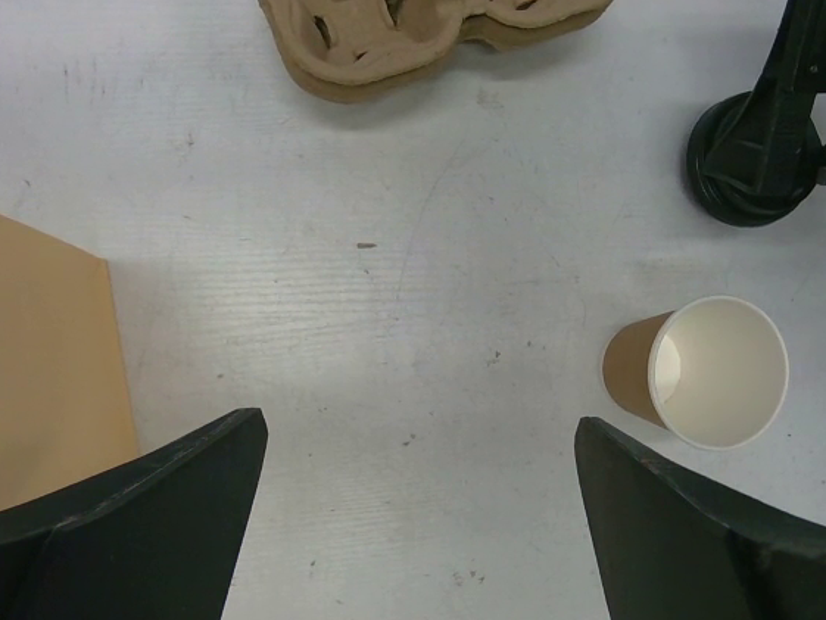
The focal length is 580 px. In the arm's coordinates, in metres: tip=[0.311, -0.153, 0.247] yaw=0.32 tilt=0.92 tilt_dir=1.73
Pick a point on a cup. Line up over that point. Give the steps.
Cup: pixel (700, 370)
Going straight down, the gripper lands at: (361, 389)
Gap right in the picture ≈ 0.235 m
Gap up in the picture ≈ 0.015 m
Picture right, in the arm's axes = (cos(yaw), sin(yaw)) = (cos(0.32), sin(0.32)) = (0.949, 0.315)
Picture up, in the arm's axes = (-sin(yaw), cos(yaw)) = (-0.315, 0.949)
Move = gap right × picture right + gap up × picture up = 0.235 × (0.949, 0.315) + 0.015 × (-0.315, 0.949) = (0.218, 0.088) m
Target = tip + move = (0.311, -0.153) + (0.218, 0.088) = (0.529, -0.065) m
Length of the move = √(0.218² + 0.088²) = 0.235 m
Lined up before moving (within 0.02 m)? 0.235 ≥ 0.02, so no
